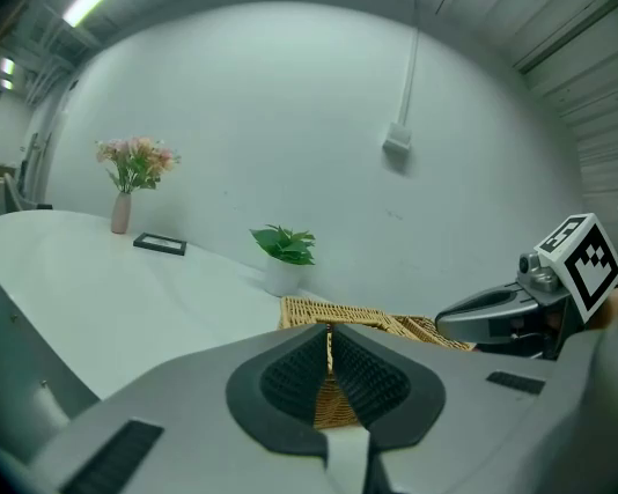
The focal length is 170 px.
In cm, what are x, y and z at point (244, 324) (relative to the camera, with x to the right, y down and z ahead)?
(-11.6, 13.8, 29.4)

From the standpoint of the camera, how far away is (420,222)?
55.0 centimetres

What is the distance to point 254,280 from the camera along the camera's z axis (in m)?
0.495

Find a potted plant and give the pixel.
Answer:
(282,247)

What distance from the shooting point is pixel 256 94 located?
0.563 meters

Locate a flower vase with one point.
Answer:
[127,175]

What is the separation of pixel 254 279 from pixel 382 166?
0.570 m

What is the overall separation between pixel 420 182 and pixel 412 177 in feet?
0.121

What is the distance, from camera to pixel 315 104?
21.69 inches

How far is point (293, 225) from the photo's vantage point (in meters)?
0.582

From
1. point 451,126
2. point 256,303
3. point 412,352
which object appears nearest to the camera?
point 412,352

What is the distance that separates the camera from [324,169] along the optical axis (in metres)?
0.565

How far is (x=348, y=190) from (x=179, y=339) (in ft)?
1.889

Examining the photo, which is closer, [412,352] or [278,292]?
[412,352]

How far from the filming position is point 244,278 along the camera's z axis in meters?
0.490

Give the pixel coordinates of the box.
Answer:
(341, 315)

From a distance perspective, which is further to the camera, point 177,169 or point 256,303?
point 177,169

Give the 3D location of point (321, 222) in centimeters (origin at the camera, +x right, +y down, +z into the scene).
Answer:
(4.0, -8.1, 57.5)

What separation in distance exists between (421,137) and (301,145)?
477 mm

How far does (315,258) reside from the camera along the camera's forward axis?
58.1 cm
